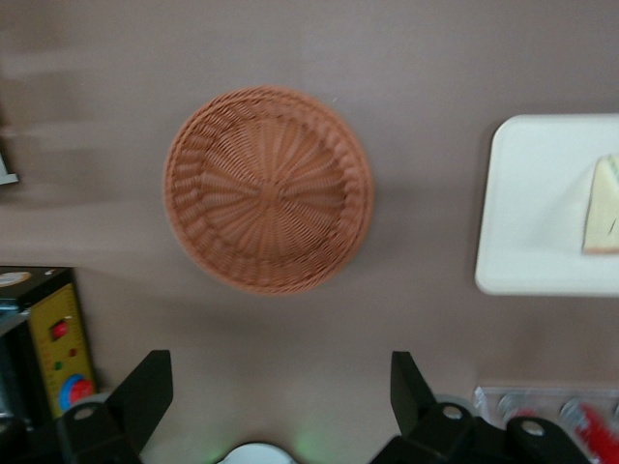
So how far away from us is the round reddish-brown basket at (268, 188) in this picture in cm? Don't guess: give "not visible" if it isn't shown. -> 56.1 cm.
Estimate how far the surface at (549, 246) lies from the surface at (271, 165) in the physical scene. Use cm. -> 43.8 cm.
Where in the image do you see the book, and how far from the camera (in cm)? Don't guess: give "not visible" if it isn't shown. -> not visible
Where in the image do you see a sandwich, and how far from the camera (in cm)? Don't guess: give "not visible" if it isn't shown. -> (602, 205), 54.1 cm
